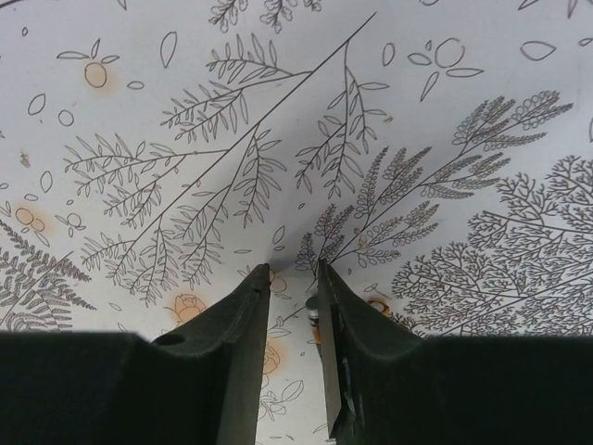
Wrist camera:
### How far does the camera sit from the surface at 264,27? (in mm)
About 110 millimetres.

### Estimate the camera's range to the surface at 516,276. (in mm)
It's about 140 millimetres away.

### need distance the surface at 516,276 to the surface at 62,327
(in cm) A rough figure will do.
Roughly 22 centimetres.

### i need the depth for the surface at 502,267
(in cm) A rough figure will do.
About 14 centimetres.

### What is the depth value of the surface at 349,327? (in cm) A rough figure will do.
About 8 centimetres.

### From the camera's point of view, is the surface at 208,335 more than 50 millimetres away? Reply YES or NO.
YES.

